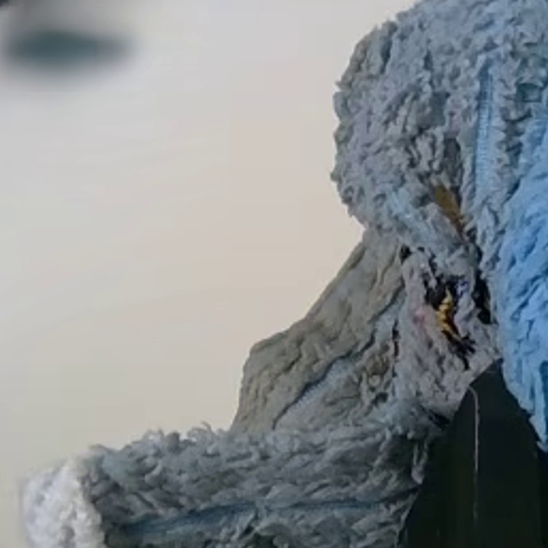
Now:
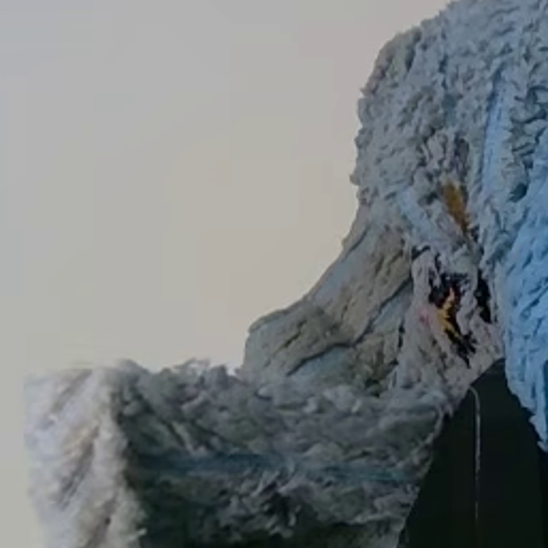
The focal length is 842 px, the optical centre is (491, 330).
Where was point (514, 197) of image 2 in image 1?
moved
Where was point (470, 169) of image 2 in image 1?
moved
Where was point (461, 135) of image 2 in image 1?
moved
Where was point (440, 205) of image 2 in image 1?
moved
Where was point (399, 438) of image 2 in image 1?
moved
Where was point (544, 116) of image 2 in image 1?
moved
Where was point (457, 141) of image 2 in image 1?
moved
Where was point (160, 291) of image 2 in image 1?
out of view
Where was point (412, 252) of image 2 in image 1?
moved
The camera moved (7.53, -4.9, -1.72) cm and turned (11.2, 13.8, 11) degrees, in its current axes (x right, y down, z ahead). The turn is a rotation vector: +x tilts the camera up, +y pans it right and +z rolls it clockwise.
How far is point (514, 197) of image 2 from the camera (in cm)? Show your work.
In image 1: it moved, so can't triangulate
Estimated depth: about 11.8 cm
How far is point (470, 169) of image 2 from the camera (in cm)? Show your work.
In image 1: it moved, so can't triangulate
Estimated depth: about 12.5 cm
